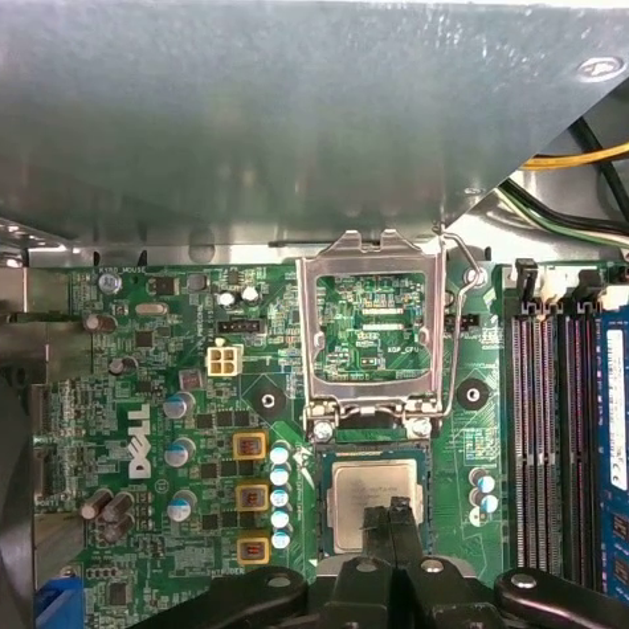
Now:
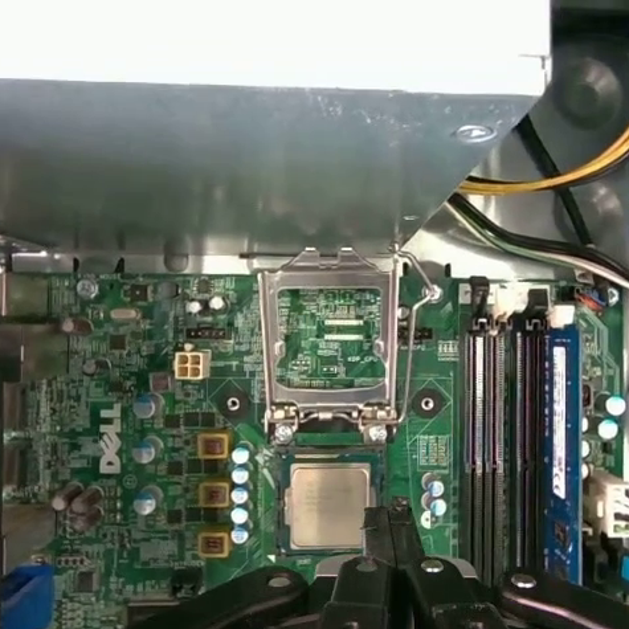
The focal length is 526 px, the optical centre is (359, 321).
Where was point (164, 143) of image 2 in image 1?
[234, 93]
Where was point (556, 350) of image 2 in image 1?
[611, 333]
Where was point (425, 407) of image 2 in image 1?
[471, 398]
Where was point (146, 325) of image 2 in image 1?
[173, 320]
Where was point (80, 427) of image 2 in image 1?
[107, 430]
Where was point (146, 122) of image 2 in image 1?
[222, 61]
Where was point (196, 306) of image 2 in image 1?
[229, 298]
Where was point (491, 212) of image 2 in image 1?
[533, 192]
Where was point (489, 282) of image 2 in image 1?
[537, 264]
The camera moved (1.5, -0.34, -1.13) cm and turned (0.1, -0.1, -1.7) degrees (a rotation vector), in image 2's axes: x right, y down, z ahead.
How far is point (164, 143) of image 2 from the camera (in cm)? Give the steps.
In image 1: (234, 93)
Lens distortion: small
Corrected for the turn = (234, 93) rotated by (-0.1, 0.1, 1.7) degrees = (242, 91)
Disparity in x = 242 − 164 = 78 px
Pixels from centre = 242 − 359 = -117 px
Depth = (focal length × move right − pixels from centre × move ahead) / disparity = (526 × 1.5 − (-117) × (-1.13)) / 78 = (789 − 132.21) / 78 = 656.79 / 78 = 8.4 cm
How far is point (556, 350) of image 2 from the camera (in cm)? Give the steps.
In image 1: (611, 333)
Lens distortion: small
Corrected for the turn = (611, 333) rotated by (-0.1, 0.1, 1.7) degrees = (612, 341)
Disparity in x = 612 − 556 = 56 px
Pixels from centre = 612 − 359 = 253 px
Depth = (focal length × move right − pixels from centre × move ahead) / disparity = (526 × 1.5 − 253 × (-1.13)) / 56 = (789 − (-285.89)) / 56 = 1074.89 / 56 = 19.2 cm
